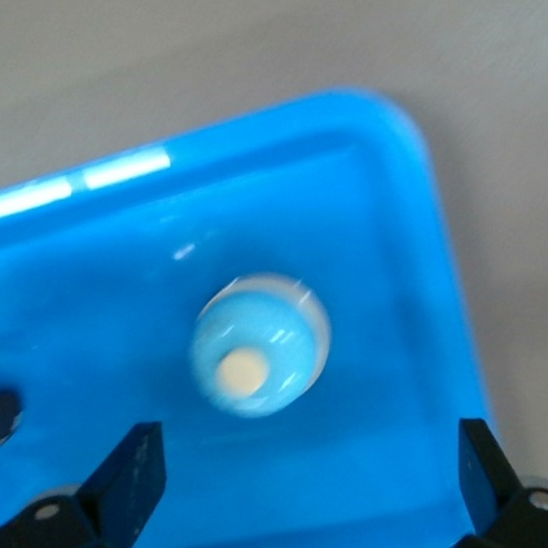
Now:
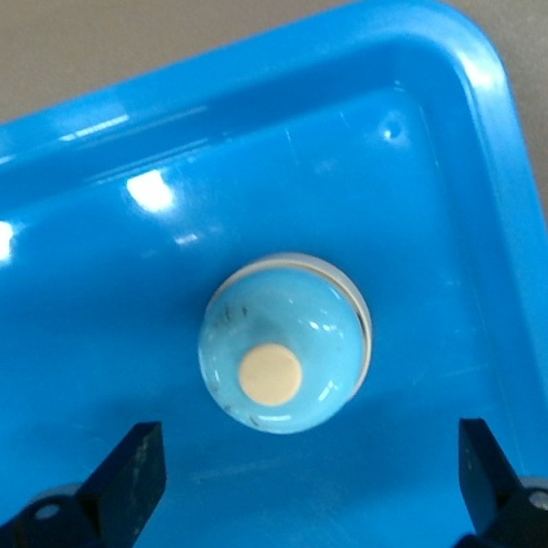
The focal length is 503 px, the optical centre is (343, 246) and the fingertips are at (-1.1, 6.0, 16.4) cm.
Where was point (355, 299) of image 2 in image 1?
[315, 306]
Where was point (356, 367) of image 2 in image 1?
[316, 358]
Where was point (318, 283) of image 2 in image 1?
[283, 301]
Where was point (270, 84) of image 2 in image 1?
[249, 153]
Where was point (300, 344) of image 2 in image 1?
[268, 347]
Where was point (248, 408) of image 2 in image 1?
[226, 397]
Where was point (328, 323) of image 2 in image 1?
[291, 330]
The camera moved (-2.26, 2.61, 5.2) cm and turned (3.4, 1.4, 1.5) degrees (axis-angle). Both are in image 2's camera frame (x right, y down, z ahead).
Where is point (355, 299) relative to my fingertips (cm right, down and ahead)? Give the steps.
Match in image 1: (315, 306)
Lens distortion: small
With the camera's turn undone = (315, 306) rotated by (-3.4, -1.4, -1.5) degrees = (304, 338)
Parallax in x = 304 - 355 = -51 px
Pixels from centre = 304 - 343 = -39 px
Depth = (focal length · move right - pixels from centre · move ahead) / parallax = (503 · (-2.26) - (-39) · 5.2) / (-51) = (-1136.78 - (-202.8)) / (-51) = -933.98 / (-51) = 18.3 cm
Right of the camera = (x - centre x) · depth / focal length = (355 - 343) · 18.3 / 503 = 0.4 cm
Down from the camera = (y - centre y) · depth / focal length = (299 - 246) · 18.3 / 503 = 1.9 cm
From the fingertips = (right, down, depth) - fingertips = (0.4, 1.9, 18.3) - (-1.1, 6.0, 16.4) = (1.5, -4.1, 1.9) cm
Between the fingers? no
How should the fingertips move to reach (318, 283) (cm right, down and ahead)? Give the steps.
Match in image 1: (283, 301)
Lens distortion: small
With the camera's turn undone = (283, 301) rotated by (-3.4, -1.4, -1.5) degrees = (272, 333)
Parallax in y = 333 - 283 = 50 px
Pixels from centre = 333 - 246 = 87 px
Depth = (focal length · move down - pixels from centre · move ahead) / parallax = (503 · 2.61 - 87 · 5.2) / 50 = (1312.83 - 452.4) / 50 = 860.43 / 50 = 17.2 cm
Right of the camera = (x - centre x) · depth / focal length = (318 - 343) · 17.2 / 503 = -0.9 cm
Down from the camera = (y - centre y) · depth / focal length = (283 - 246) · 17.2 / 503 = 1.3 cm
From the fingertips = (right, down, depth) - fingertips = (-0.9, 1.3, 17.2) - (-1.1, 6.0, 16.4) = (0.2, -4.7, 0.8) cm
Between the fingers? no
